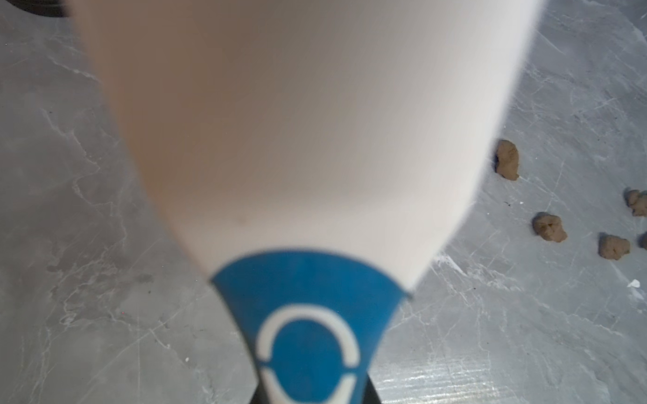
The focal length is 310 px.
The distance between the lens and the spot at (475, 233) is 27.7 centimeters.
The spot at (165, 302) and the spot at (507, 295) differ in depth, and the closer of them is the spot at (165, 302).
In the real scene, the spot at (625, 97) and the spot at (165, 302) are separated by 47.1 centimeters, point to point.
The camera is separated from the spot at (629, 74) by 33.7 centimeters.
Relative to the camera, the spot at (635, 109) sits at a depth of 33.0 centimeters.
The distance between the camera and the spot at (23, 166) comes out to 22.8 centimeters.
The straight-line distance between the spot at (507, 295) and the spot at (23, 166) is 39.6 centimeters.
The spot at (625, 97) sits 33.1 centimeters from the camera.
